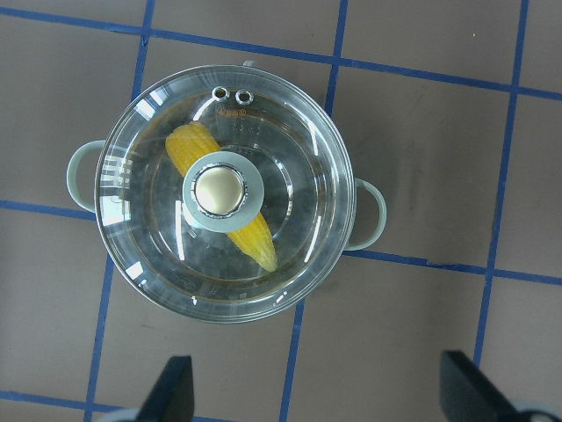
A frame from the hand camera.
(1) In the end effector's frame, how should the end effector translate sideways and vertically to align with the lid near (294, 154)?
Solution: left: 1 mm, then up: 93 mm
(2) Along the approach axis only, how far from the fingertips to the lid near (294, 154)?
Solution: 274 mm
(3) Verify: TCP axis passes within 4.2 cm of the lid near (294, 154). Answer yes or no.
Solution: no
